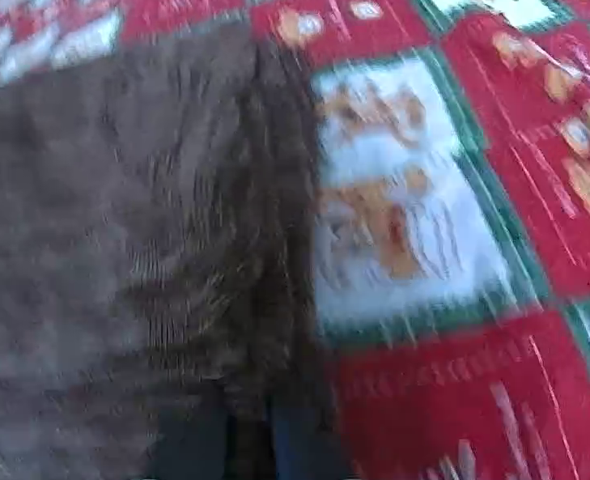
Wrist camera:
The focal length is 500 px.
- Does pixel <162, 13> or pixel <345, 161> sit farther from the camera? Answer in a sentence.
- In this photo, of pixel <162, 13> and pixel <345, 161>, the more distant one is pixel <162, 13>.
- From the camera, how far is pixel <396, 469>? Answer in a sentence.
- Looking through the camera, pixel <396, 469> is about 127 mm away.
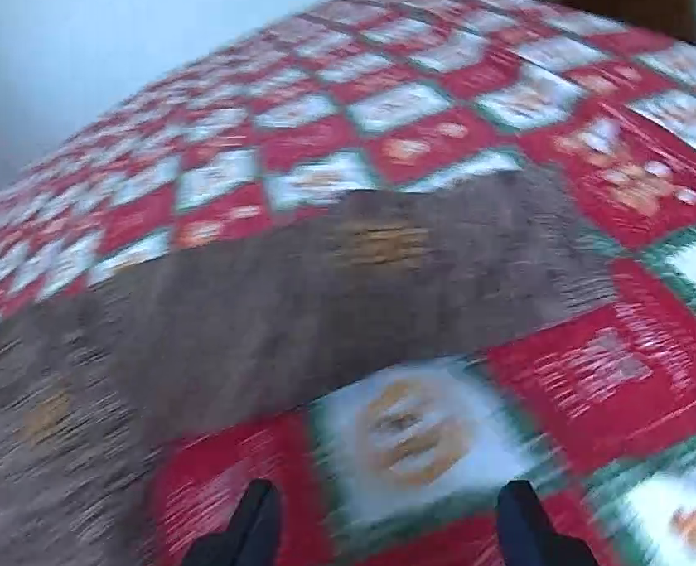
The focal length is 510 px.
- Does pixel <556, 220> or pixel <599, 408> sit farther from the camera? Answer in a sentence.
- In this photo, of pixel <556, 220> and pixel <599, 408>, the more distant one is pixel <556, 220>.
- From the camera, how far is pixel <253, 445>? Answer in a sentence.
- Looking through the camera, pixel <253, 445> is about 239 mm away.
